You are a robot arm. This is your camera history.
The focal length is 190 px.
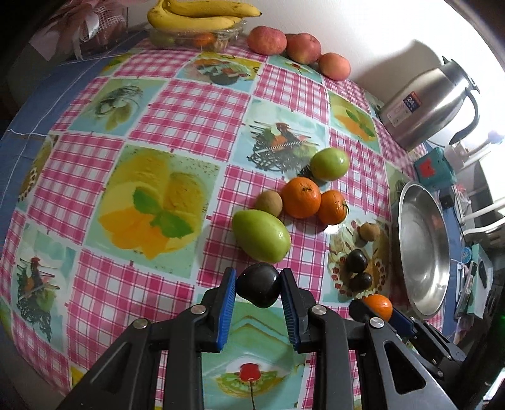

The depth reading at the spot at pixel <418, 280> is 0.238 meters.
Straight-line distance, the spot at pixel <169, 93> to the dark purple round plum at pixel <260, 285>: 0.260 meters.
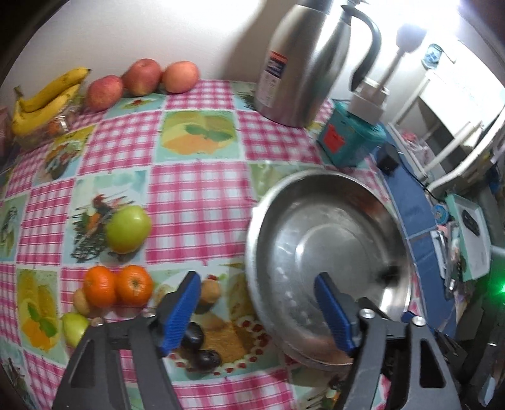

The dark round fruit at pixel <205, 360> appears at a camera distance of 0.128 meters.
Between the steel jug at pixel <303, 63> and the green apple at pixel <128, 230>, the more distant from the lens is the steel jug.
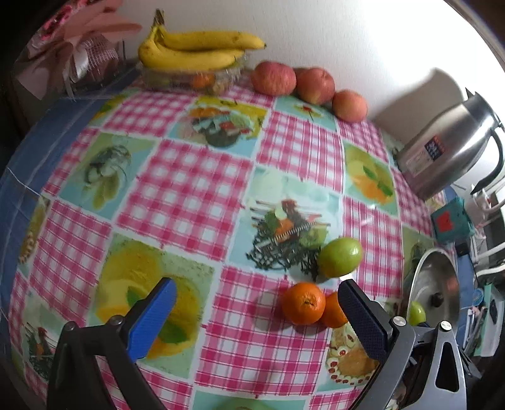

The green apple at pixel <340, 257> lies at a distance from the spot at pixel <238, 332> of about 0.118 meters.
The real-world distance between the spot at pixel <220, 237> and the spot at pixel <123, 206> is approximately 0.114 meters.
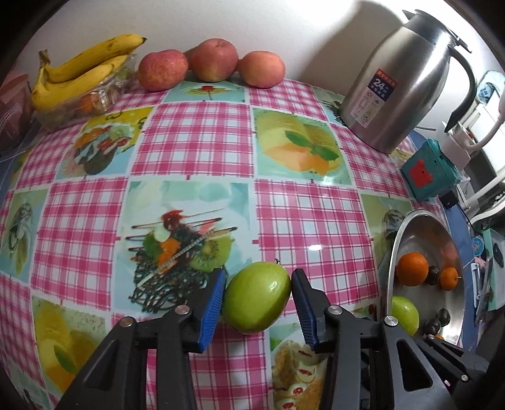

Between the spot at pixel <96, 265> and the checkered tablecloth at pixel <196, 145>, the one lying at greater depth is the checkered tablecloth at pixel <196, 145>.
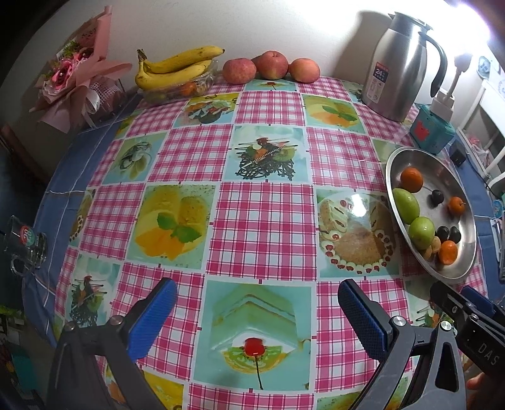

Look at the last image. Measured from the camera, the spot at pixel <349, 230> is 0.223 meters away.
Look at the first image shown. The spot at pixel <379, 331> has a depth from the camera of 0.061 meters.
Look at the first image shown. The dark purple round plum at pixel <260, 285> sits 0.112 meters from the camera.
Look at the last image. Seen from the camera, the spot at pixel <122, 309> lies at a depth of 0.188 meters.
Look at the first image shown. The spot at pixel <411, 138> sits 0.300 meters from the camera.
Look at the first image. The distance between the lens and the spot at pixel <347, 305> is 0.190 meters.
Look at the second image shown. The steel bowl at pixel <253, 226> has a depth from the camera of 0.177 meters.
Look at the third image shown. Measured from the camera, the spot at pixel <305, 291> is 0.154 meters away.
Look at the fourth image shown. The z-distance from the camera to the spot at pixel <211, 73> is 0.225 meters.
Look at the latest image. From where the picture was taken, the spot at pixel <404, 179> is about 0.227 meters away.
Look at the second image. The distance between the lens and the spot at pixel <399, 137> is 0.453 meters.
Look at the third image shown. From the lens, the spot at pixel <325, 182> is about 0.240 meters away.
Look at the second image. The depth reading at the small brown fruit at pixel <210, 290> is 0.157 meters.
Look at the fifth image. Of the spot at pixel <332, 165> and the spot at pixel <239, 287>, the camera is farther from the spot at pixel <332, 165>.
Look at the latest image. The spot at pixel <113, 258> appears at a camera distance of 0.219 meters.
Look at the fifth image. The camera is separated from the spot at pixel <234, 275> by 0.208 meters.
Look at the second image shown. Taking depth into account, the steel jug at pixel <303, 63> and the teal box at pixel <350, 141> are 0.136 meters apart.
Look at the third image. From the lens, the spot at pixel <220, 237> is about 0.187 meters away.
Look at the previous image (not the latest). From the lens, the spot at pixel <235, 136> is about 0.197 meters away.
